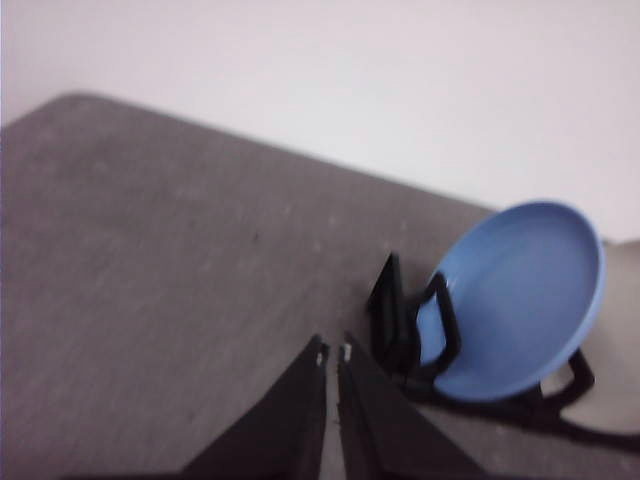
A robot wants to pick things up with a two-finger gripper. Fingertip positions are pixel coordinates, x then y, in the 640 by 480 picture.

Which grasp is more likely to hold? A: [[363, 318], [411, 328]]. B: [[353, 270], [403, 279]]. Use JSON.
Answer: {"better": "A", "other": "off_balance"}

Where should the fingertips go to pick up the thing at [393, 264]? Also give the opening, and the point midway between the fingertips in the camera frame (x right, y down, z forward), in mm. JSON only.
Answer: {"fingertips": [[359, 303], [415, 323]], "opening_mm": 58, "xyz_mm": [52, 71, 433]}

